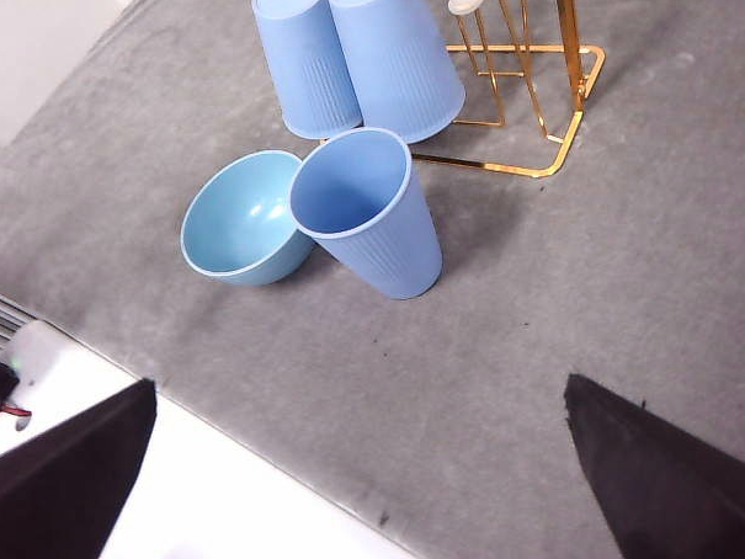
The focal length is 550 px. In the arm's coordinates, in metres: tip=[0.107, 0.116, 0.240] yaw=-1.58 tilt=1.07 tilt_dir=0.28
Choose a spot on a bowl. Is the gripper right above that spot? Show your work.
Bowl: pixel (243, 238)
Spot straight below the gripper: (560, 554)
Gap right in the image ≈ -0.212 m
Gap up in the image ≈ 0.254 m
Image right, in the arm's axes = (cos(yaw), sin(yaw)) = (cos(-1.58), sin(-1.58)) = (-0.009, -1.000)
Image up, in the arm's axes = (-sin(yaw), cos(yaw)) = (1.000, -0.009)
Move = gap right × image right + gap up × image up = -0.212 × (-0.009, -1.000) + 0.254 × (1.000, -0.009) = (0.256, 0.210) m
New position = tip + move = (0.107, 0.116) + (0.256, 0.210) = (0.363, 0.326) m
Length of the move = √(0.256² + 0.210²) = 0.331 m
Lined up (within 0.02 m)? 0.331 ≥ 0.02, so no
